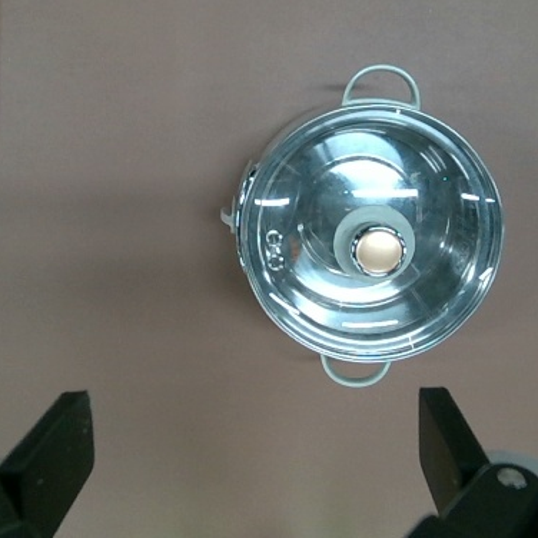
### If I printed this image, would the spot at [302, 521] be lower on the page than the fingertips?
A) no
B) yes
B

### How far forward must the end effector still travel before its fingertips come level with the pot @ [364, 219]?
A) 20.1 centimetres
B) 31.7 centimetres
B

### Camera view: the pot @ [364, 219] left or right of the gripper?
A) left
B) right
B

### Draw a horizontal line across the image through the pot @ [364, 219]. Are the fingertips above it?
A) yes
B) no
B

